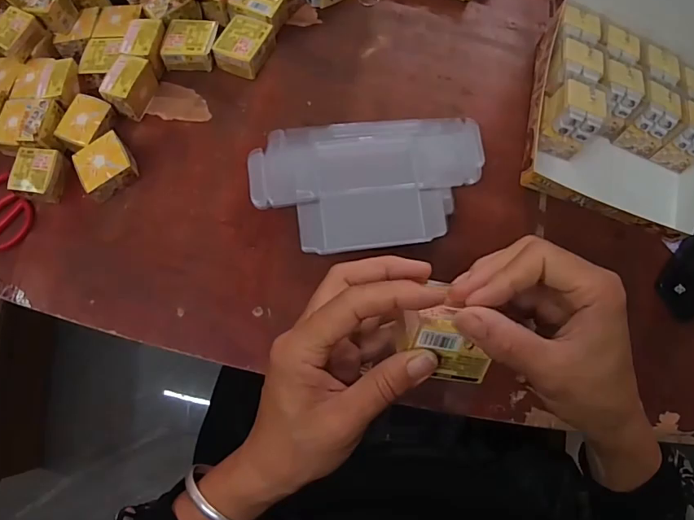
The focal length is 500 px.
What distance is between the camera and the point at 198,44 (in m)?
0.448

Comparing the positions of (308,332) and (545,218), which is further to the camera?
(545,218)

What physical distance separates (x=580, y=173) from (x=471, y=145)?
131mm

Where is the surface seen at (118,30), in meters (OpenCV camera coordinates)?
(-0.240, -0.243, 0.447)

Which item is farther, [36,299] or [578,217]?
[578,217]

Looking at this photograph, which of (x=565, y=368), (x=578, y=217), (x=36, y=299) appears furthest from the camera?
(x=578, y=217)

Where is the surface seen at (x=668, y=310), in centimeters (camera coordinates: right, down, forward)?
(34.1, 5.1, 45.1)

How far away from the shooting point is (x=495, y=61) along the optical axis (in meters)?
0.511

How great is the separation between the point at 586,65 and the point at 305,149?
11.28 inches

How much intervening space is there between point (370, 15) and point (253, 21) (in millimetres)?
132

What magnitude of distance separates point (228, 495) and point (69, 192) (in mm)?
338

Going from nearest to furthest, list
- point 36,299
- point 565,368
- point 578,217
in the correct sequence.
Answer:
point 565,368, point 36,299, point 578,217

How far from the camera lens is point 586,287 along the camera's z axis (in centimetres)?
23.8

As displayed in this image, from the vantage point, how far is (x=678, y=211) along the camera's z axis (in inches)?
18.23

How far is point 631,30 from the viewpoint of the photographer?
1.426ft

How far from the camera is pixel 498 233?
0.459m

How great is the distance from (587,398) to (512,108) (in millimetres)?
357

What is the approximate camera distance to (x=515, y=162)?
1.581 ft

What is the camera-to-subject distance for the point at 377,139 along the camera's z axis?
43.6 cm

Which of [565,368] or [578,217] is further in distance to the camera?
[578,217]

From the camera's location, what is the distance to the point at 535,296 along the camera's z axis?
0.297 meters

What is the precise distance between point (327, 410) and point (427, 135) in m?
0.280

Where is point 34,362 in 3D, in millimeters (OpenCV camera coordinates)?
(-741, 238, 998)
